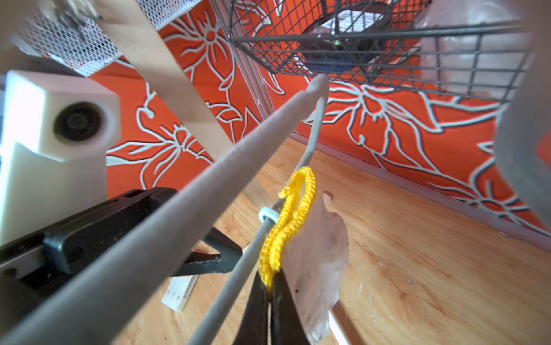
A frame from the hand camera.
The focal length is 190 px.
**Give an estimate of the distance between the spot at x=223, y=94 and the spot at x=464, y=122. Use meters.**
My estimate is 0.474 meters.

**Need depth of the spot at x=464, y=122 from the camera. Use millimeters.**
Maybe 250 millimeters.

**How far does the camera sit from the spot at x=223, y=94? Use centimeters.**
I'd estimate 51.1 centimeters.

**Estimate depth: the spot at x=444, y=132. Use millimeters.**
Around 276 millimeters.

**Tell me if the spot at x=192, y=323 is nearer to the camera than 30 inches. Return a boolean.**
True

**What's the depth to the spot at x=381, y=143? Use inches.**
Approximately 14.6 inches.

